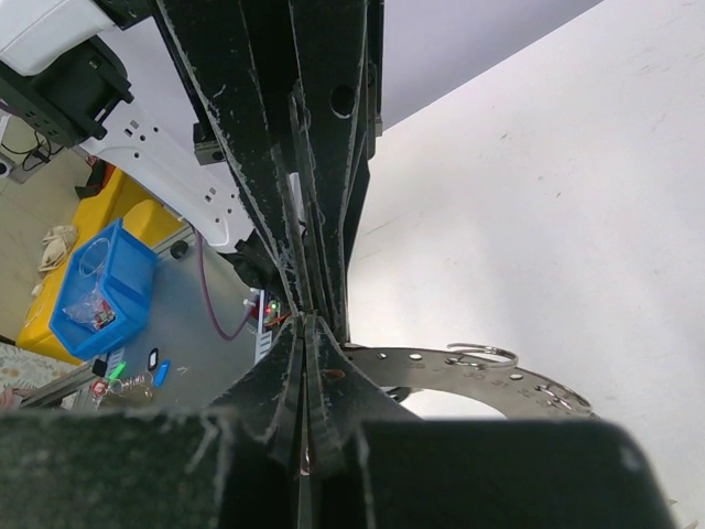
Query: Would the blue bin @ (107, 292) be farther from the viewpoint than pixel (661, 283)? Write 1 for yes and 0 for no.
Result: 1
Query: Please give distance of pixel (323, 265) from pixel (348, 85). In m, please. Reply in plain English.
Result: The 3D distance between pixel (323, 265) and pixel (348, 85) comes to 0.055 m.
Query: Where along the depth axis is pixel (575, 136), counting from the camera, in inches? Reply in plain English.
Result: The camera is separated from pixel (575, 136) by 22.3 in.
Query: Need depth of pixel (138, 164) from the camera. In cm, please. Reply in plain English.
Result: Pixel (138, 164) appears at a camera distance of 47.8 cm.
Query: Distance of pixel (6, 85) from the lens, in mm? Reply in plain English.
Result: The depth of pixel (6, 85) is 371 mm.
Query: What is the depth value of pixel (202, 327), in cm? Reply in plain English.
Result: Pixel (202, 327) lies at roughly 75.4 cm from the camera.
